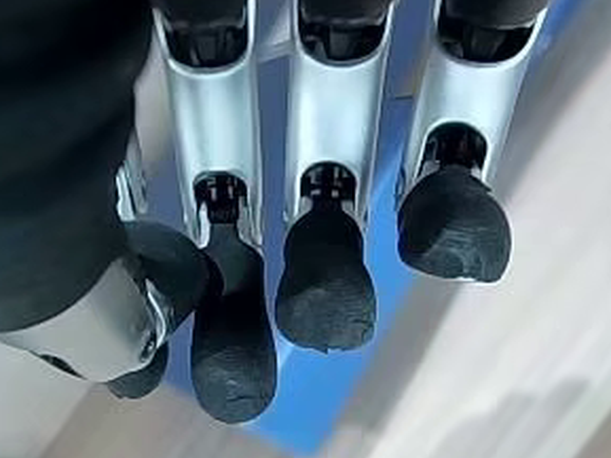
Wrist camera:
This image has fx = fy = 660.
Query: What is the distance between the camera and the point at column 339, row 300?
Result: 11.6 centimeters
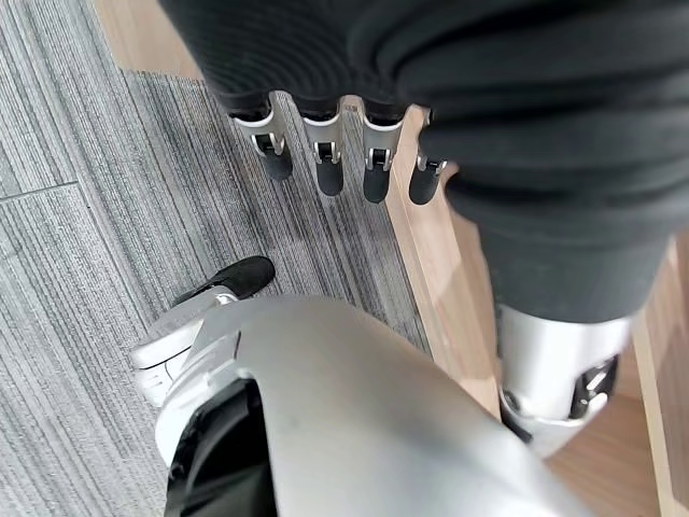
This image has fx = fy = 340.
Query: What is the distance between the camera and the point at column 466, row 408?
Result: 8.5 centimeters
